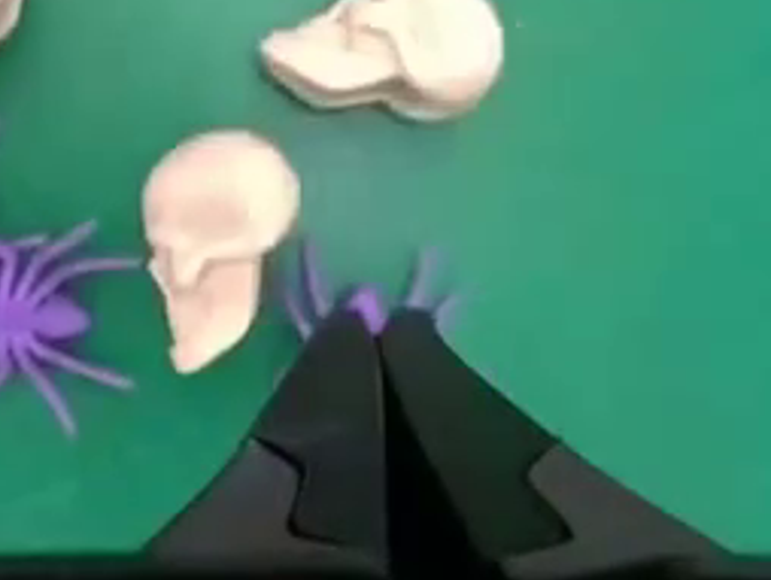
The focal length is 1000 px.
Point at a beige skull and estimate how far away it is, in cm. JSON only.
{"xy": [223, 186], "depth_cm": 14.9}
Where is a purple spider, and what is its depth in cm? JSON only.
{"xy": [25, 320], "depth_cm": 15.1}
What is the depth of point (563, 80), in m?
0.166
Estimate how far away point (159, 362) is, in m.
0.154
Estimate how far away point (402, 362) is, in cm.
9.1
